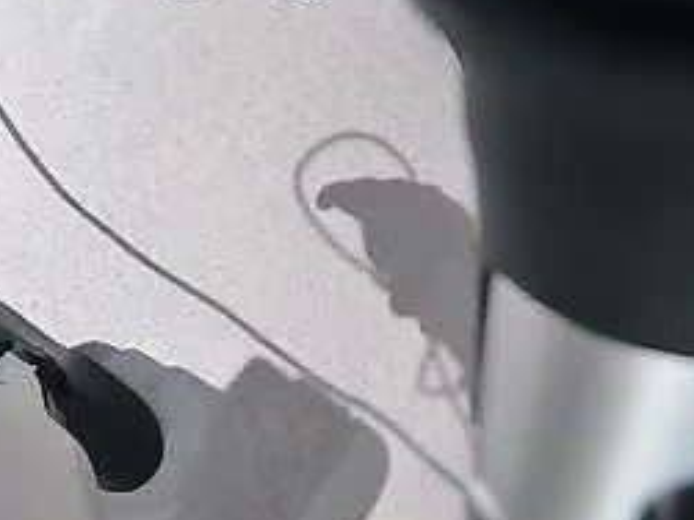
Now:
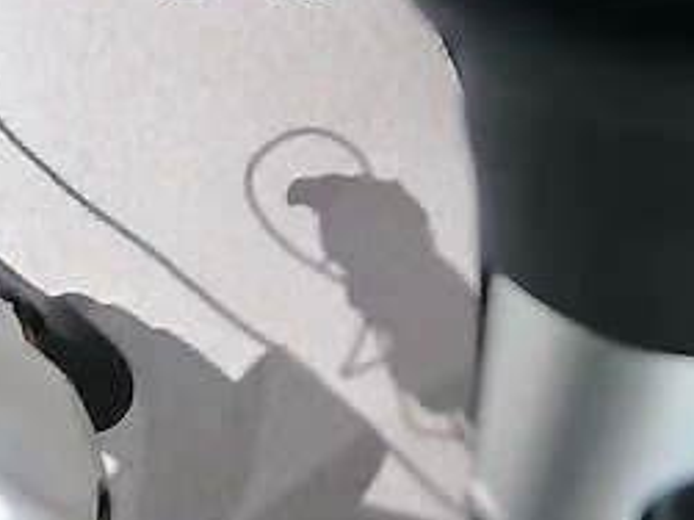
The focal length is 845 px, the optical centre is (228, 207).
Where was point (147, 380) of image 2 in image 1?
[178, 430]
